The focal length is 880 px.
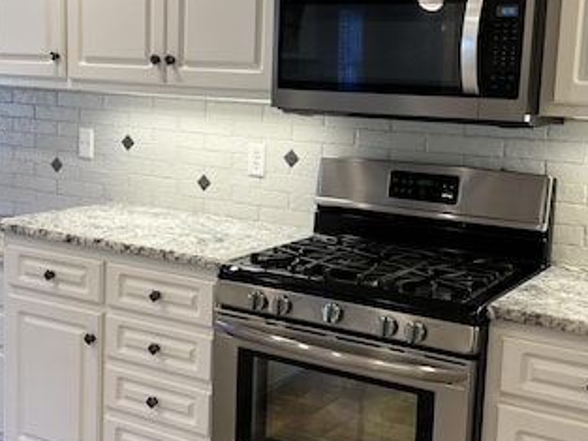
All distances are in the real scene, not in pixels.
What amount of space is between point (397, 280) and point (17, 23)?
5.82ft

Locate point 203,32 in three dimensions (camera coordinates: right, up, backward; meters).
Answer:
(-0.29, 0.60, -2.77)

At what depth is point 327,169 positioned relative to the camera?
9.43 feet

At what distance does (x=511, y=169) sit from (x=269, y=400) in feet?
3.25

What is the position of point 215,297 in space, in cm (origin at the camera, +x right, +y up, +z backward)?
(-22, -22, -248)

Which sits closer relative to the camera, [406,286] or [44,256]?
[406,286]

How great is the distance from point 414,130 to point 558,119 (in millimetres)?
491

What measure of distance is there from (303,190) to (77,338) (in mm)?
899

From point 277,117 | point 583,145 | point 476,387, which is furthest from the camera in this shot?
point 277,117

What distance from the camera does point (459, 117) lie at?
2337mm

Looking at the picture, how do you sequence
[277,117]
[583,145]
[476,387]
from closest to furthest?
1. [476,387]
2. [583,145]
3. [277,117]

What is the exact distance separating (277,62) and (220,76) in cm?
25

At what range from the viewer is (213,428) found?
2.56 m

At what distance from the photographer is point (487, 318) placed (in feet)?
6.98

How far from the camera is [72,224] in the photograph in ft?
9.63

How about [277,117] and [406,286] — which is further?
[277,117]

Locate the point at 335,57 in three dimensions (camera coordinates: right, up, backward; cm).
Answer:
(12, 47, -251)

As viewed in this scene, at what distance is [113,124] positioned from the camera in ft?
11.2

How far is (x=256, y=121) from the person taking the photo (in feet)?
10.1

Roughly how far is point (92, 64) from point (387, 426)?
1611 mm

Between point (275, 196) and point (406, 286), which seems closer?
point (406, 286)

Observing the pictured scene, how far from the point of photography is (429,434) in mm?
2196

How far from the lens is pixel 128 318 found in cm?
274
